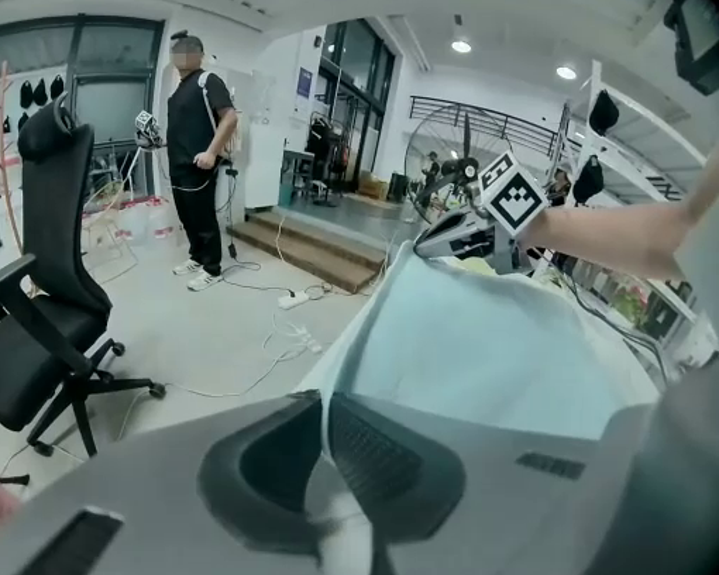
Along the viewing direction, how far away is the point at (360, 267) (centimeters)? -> Approx. 194.2 cm.
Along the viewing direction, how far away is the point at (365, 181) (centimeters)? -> Approx. 547.0 cm.
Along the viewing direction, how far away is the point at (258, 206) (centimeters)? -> Approx. 240.9 cm.
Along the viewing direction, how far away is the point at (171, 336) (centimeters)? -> Approx. 86.9 cm.
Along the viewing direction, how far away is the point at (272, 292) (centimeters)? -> Approx. 144.7 cm.
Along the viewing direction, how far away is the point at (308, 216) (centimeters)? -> Approx. 249.4 cm.
